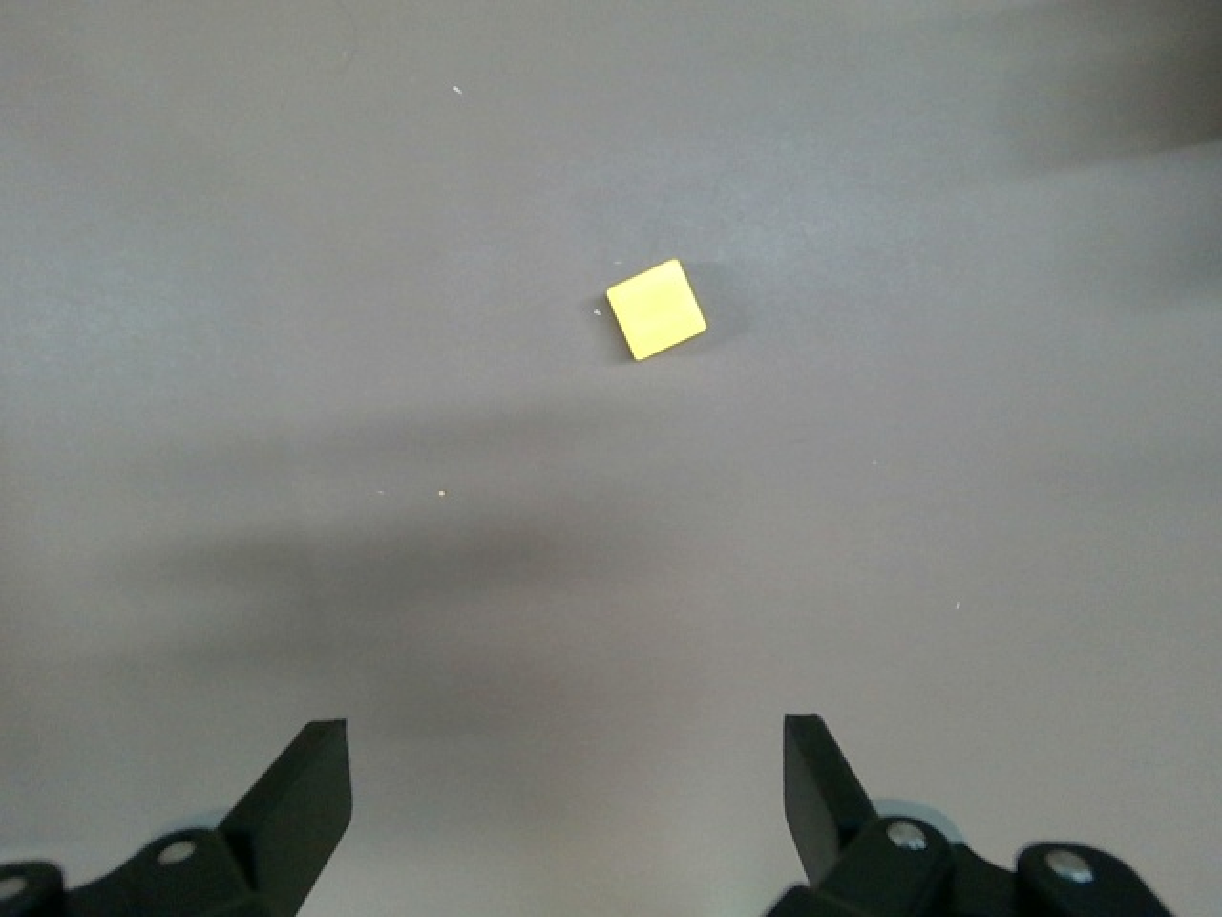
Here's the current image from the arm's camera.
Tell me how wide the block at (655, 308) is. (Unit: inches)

Best guess: 2.1 inches.

